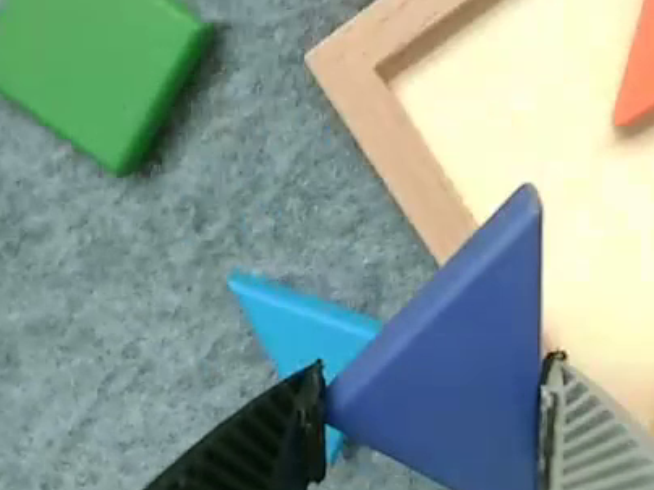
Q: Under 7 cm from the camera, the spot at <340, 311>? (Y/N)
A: N
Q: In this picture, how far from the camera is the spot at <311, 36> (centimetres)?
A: Approx. 15.1 cm
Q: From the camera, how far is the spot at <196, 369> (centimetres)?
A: Approx. 17.2 cm
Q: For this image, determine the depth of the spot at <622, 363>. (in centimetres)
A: Approx. 15.5 cm
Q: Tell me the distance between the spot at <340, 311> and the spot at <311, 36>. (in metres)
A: Approx. 0.057 m
